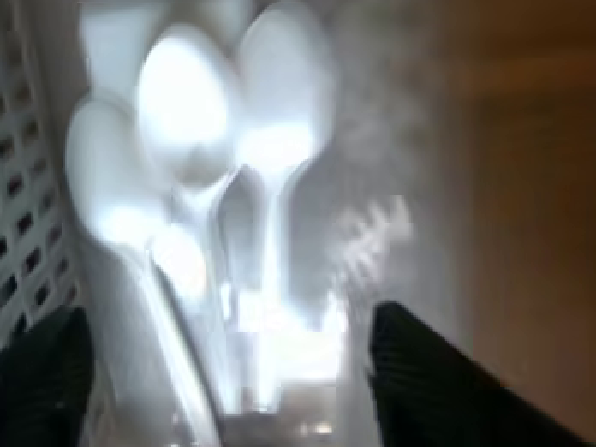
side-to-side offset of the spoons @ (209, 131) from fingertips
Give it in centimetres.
0.5 cm to the left
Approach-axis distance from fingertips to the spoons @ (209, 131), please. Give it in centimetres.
12.0 cm
